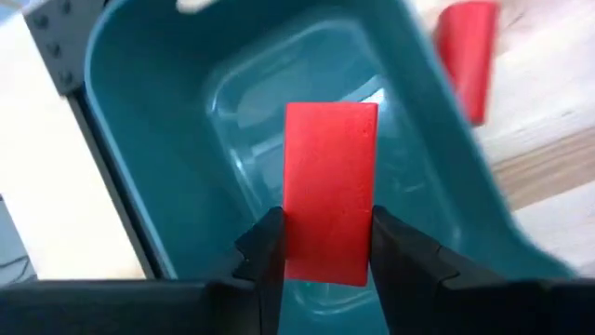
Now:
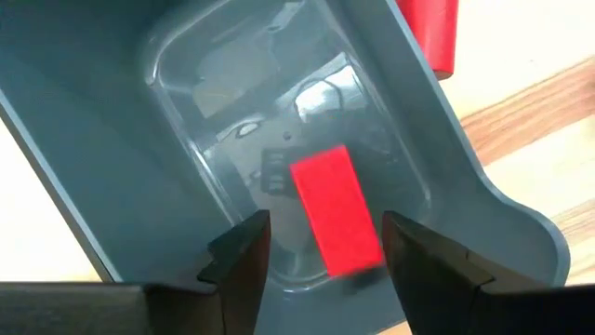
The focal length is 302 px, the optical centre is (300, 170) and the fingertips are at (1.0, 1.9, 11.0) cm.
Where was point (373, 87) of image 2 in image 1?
[403, 109]
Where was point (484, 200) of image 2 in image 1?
[507, 242]
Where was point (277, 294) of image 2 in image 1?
[308, 315]
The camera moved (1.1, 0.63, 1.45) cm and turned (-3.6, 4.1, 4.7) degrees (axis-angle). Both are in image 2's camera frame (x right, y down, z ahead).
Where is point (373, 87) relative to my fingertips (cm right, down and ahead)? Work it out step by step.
Same point in image 1: (403, 109)
Lens distortion: small
With the camera's turn undone = (403, 109) rotated by (3.6, -4.1, -4.7) degrees = (375, 83)
Shift in y = 83 − 87 = -4 px, too small to triangulate
Estimated depth ≈ 17.3 cm
Right of the camera = (x − centre x) × depth ÷ focal length = (373 − 300) × 17.3 ÷ 302 = 4.2 cm
Down from the camera = (y − centre y) × depth ÷ focal length = (87 − 170) × 17.3 ÷ 302 = -4.8 cm
From the fingertips = (right, down, depth) − fingertips = (4.2, -4.8, 17.3) − (1.0, 1.9, 11.0) = (3.2, -6.7, 6.3) cm
Would closing now pinch that exact spot? no
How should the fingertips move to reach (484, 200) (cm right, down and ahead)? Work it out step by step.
Same point in image 1: (507, 242)
Lens distortion: small
With the camera's turn undone = (507, 242) rotated by (3.6, -4.1, -4.7) degrees = (479, 204)
Shift in x = 479 − 484 = -5 px, too small to triangulate
Estimated depth ≈ 13.1 cm
Right of the camera = (x − centre x) × depth ÷ focal length = (484 − 300) × 13.1 ÷ 302 = 8.0 cm
Down from the camera = (y − centre y) × depth ÷ focal length = (200 − 170) × 13.1 ÷ 302 = 1.3 cm
From the fingertips = (right, down, depth) − fingertips = (8.0, 1.3, 13.1) − (1.0, 1.9, 11.0) = (7.0, -0.6, 2.1) cm
Would closing now pinch that exact spot? no
